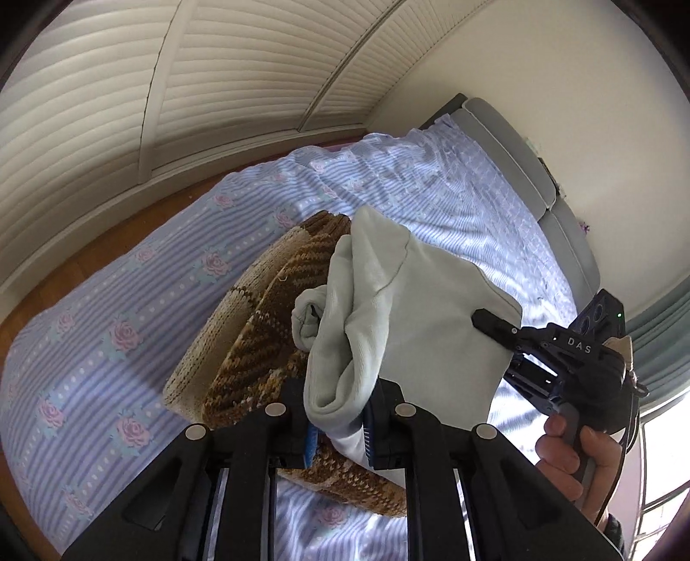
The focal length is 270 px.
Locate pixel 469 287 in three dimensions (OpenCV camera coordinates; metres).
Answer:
(0.102, -0.005, 0.195)

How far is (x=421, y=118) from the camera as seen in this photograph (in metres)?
1.599

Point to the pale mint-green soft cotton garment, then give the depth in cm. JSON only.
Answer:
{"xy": [414, 319], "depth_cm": 15.2}

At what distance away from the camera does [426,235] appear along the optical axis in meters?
0.381

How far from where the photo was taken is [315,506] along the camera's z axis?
0.147 m

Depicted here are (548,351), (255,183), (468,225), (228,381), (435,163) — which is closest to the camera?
(228,381)

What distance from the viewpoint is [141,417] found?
0.115m

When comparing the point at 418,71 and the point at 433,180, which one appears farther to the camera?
the point at 418,71

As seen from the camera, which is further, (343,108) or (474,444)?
(343,108)

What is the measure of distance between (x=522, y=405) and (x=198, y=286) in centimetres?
48.0

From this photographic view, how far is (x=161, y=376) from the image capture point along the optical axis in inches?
5.33

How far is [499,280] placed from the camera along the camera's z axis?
48.5 cm

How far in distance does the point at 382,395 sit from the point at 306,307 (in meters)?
0.054

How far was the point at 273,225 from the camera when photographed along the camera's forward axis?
0.768ft

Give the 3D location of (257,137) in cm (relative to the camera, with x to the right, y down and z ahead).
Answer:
(-36.6, -68.1, 97.0)

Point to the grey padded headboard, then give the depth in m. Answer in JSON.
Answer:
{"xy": [518, 160], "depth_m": 1.266}

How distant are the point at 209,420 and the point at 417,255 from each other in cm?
16.4

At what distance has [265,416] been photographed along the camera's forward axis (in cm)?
7.3

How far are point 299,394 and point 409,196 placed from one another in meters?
0.421

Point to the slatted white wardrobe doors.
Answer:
(173,86)
